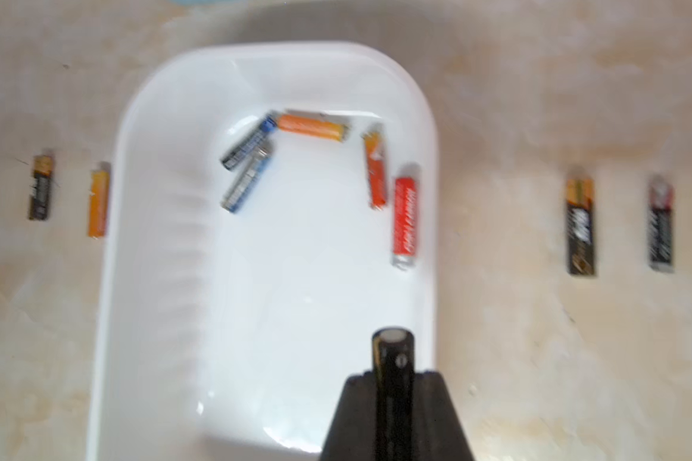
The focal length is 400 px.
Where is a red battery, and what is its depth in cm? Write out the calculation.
Pixel: (404, 185)
Opposite edges: (403, 268), (406, 176)
Size in the image = √((406 − 403)² + (268 − 176)²) = 92 px
Physical size ≈ 5.0 cm
Depth = focal length × physical size ÷ size in the image = 400 × 5.0 ÷ 92 = 21.7 cm
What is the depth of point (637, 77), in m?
0.227
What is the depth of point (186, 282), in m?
0.247
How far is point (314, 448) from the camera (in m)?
0.237
